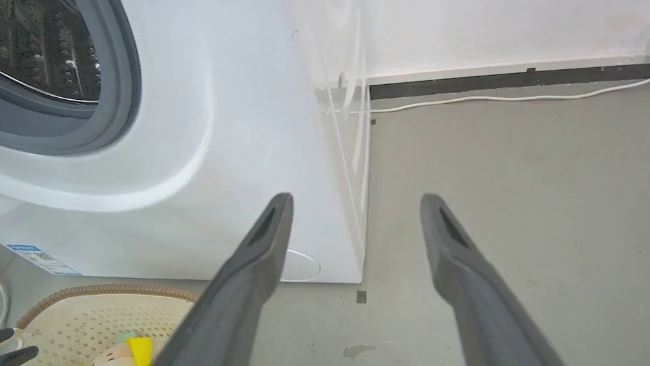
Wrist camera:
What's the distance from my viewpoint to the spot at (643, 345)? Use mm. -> approx. 378 mm
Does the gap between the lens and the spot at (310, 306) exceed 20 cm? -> yes
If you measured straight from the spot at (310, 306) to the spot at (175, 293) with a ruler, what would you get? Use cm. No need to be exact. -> approx. 21 cm
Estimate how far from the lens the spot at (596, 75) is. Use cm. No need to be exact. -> approx. 69 cm
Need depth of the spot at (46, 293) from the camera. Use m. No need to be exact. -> approx. 0.65 m
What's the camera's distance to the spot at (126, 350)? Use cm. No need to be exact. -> approx. 47 cm
